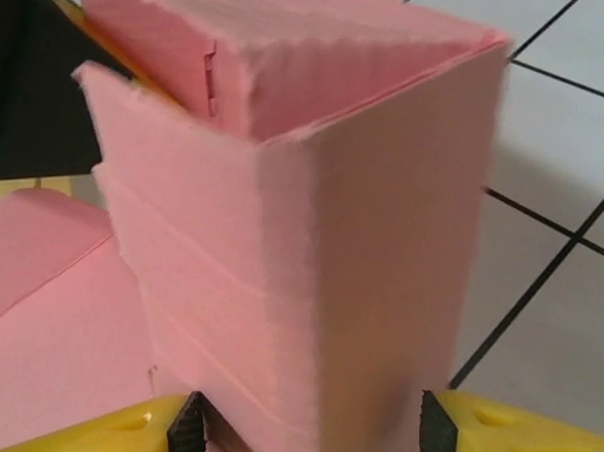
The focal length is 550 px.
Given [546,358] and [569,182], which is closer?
[546,358]

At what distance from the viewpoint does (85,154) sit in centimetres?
17.9

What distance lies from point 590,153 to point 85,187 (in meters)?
0.280

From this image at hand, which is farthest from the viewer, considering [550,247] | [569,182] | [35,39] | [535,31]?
[535,31]

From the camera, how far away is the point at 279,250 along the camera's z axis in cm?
6.3

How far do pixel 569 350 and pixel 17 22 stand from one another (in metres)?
0.234

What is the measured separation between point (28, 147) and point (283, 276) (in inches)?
5.47

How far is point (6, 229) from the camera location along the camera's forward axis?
20.7 centimetres

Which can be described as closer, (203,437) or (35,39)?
(203,437)

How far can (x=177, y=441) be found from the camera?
8.1cm

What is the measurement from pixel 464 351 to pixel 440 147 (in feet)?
0.597

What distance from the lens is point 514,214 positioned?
0.901 feet

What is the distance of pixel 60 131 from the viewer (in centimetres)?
17.2

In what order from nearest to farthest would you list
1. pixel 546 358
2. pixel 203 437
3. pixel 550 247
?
pixel 203 437 < pixel 546 358 < pixel 550 247

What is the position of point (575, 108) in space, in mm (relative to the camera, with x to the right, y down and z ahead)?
(156, -67, 312)

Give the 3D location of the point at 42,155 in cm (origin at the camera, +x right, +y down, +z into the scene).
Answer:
(-8.3, -2.2, 17.4)

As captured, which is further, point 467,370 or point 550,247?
point 550,247

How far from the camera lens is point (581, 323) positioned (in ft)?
0.770

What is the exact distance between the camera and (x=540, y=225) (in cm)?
26.8

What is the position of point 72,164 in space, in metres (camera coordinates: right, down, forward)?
(-0.075, -0.020, 0.179)

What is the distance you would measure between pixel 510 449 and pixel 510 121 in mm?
277

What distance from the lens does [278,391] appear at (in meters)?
0.075

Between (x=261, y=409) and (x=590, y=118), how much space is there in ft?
0.965
